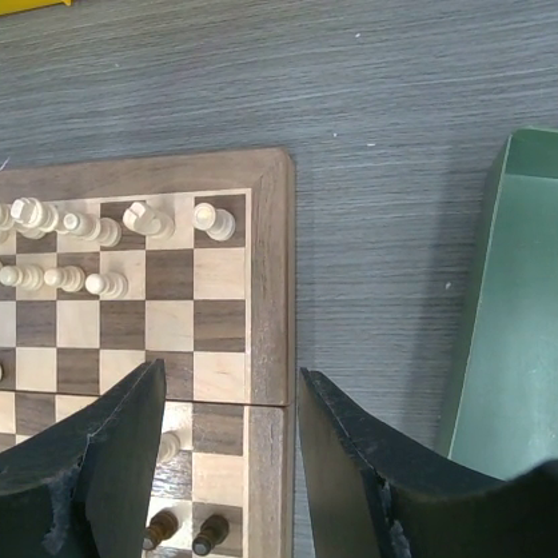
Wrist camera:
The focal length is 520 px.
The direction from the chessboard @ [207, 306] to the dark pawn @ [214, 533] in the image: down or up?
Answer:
Down.
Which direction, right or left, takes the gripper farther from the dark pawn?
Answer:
Right.
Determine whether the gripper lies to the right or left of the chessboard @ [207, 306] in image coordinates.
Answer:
Right.
